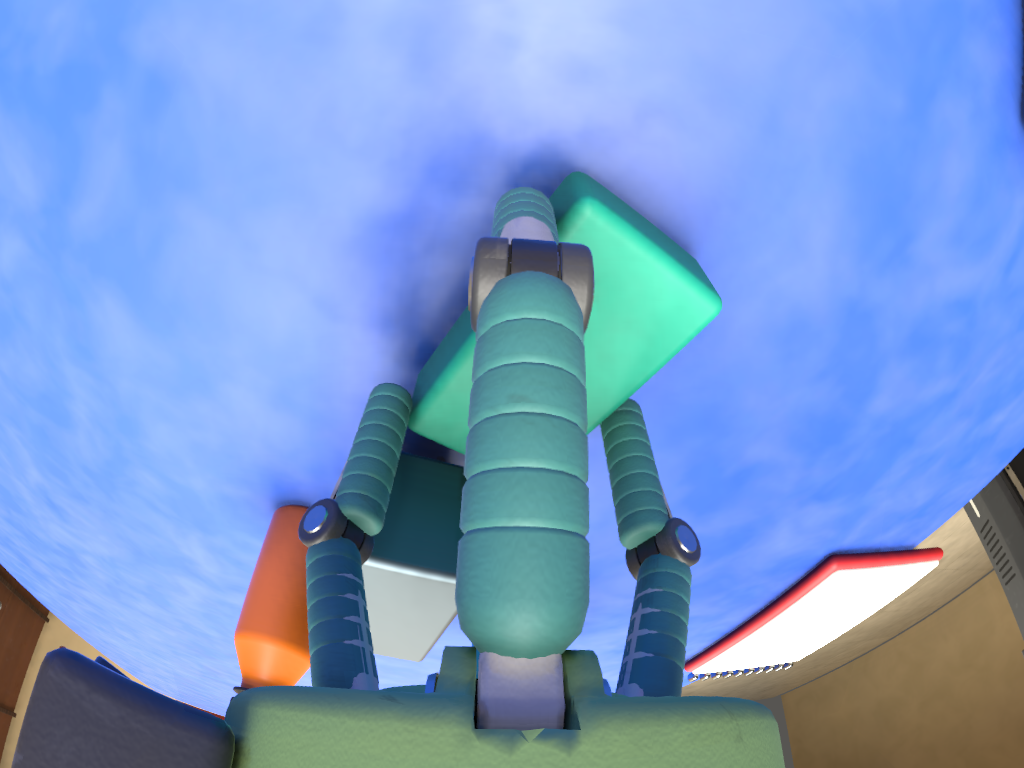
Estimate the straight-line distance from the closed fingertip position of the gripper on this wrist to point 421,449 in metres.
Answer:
0.08

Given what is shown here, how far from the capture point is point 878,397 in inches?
6.87

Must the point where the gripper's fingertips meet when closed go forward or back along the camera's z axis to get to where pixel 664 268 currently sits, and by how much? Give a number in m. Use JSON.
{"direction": "back", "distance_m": 0.021}

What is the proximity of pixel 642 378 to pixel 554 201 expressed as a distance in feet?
0.18

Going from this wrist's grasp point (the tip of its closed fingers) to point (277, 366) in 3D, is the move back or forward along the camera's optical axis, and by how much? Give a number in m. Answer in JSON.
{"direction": "forward", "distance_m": 0.037}

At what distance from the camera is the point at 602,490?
0.21m

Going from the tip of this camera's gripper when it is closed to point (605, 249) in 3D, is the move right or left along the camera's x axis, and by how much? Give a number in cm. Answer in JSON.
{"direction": "right", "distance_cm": 2.2}

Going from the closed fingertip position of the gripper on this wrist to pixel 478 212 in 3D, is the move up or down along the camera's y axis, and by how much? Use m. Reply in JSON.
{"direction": "up", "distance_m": 0.045}

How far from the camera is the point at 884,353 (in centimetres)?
15.9

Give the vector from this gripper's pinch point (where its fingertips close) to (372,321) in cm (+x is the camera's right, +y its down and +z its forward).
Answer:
(-4.6, -1.7, 2.4)

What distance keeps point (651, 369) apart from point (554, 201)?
52mm

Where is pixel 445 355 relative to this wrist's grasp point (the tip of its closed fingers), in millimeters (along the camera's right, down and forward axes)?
(-19, -5, 9)

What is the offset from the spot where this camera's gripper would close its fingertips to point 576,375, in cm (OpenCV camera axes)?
(0.8, 0.3, -7.6)

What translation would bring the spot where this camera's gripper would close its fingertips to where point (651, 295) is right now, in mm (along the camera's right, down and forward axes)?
(35, -18, -16)

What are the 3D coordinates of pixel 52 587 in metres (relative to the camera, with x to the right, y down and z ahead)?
(-0.706, 0.313, 0.456)

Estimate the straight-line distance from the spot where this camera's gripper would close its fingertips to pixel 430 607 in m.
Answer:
0.08

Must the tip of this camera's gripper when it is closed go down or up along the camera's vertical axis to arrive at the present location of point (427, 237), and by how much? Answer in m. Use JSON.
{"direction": "up", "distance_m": 0.039}

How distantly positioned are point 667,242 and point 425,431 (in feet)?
0.29

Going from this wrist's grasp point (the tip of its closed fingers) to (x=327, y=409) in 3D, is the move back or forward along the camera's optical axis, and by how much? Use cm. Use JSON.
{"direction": "forward", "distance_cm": 5.1}

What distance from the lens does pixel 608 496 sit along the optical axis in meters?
0.22
